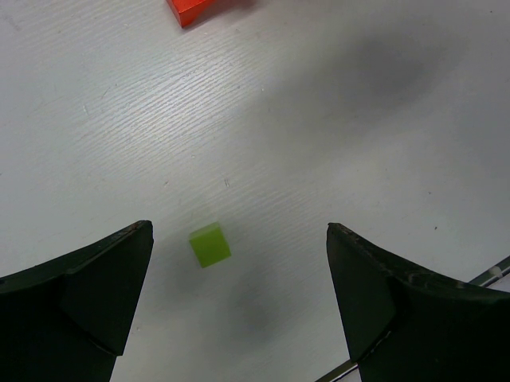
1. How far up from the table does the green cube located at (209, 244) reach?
0.021 m
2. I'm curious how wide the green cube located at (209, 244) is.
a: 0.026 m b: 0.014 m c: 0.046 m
a
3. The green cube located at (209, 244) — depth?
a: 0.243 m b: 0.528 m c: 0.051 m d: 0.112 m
a
